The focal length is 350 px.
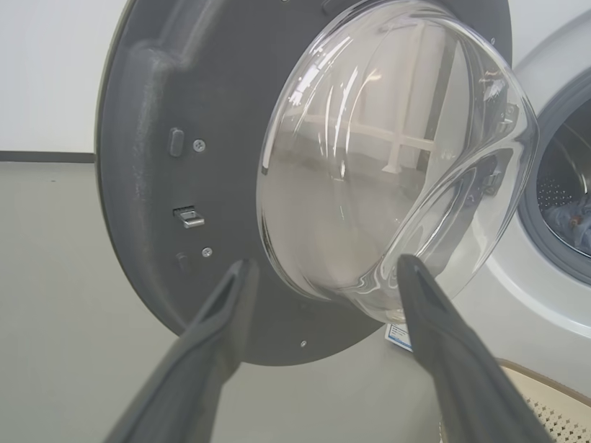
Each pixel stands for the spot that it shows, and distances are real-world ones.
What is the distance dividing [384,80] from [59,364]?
2.383 feet

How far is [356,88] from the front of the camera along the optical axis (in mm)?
255

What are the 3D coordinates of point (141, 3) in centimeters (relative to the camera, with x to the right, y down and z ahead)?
(-8.2, -11.7, 19.7)

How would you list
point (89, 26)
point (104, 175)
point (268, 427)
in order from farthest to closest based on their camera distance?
point (89, 26) > point (268, 427) > point (104, 175)

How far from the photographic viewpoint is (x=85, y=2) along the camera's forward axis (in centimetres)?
131.2

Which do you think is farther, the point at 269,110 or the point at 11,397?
the point at 11,397

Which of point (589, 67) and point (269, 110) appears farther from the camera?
point (589, 67)

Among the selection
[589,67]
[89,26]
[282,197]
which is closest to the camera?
[282,197]

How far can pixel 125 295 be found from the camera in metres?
0.84

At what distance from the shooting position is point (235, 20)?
0.21 metres

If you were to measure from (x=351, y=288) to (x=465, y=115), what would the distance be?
184 mm

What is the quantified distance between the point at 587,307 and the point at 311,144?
53.0 cm

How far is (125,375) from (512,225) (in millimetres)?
707

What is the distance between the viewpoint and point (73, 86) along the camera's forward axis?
1431 millimetres

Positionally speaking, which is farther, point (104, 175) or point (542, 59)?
point (542, 59)

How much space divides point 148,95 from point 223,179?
0.07m

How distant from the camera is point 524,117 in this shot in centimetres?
31.1

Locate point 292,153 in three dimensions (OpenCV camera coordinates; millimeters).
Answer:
(-1, -49, 257)

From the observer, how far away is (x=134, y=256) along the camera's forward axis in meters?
0.24

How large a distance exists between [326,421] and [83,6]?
1.55 metres

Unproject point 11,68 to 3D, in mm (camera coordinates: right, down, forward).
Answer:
(-1041, -565, 1379)

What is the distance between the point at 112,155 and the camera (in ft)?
0.69

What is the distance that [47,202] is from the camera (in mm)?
1222
